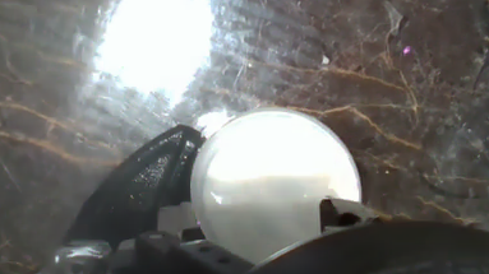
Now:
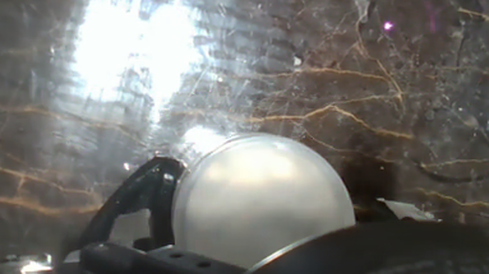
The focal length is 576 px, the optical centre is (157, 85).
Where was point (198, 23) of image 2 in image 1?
[238, 9]
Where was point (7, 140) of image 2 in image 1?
[43, 87]
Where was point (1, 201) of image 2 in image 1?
[30, 142]
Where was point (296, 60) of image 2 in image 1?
[325, 59]
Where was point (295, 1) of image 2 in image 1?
[333, 4]
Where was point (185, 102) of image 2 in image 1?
[214, 81]
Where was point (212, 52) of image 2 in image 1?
[247, 39]
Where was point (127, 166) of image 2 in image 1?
[150, 130]
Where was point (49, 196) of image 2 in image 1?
[74, 146]
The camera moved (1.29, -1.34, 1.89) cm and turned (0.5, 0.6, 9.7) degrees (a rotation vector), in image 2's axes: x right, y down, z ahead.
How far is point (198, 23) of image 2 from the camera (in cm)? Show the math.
Match in image 1: (238, 9)
Lens distortion: small
Corrected for the turn = (238, 9) rotated by (-0.5, -0.6, -9.7) degrees = (218, 2)
Shift in y = 2 − 23 = -21 px
Pixels from centre = 2 − 85 = -83 px
Depth = (focal length × move down − pixels from centre × move ahead) ÷ shift = (576 × (-1.34) − (-83) × 1.89) ÷ (-21) = (-771.84 − (-156.87)) ÷ (-21) = -614.97 ÷ (-21) = 29.3 cm
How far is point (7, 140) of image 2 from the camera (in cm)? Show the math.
Match in image 1: (43, 87)
Lens distortion: small
Corrected for the turn = (43, 87) rotated by (-0.5, -0.6, -9.7) degrees = (39, 112)
Shift in x = 39 − 7 = 32 px
Pixels from centre = 39 − 157 = -118 px
Depth = (focal length × move right − pixels from centre × move ahead) ÷ shift = (576 × 1.29 − (-118) × 1.89) ÷ 32 = (743.04 − (-223.02)) ÷ 32 = 966.06 ÷ 32 = 30.2 cm
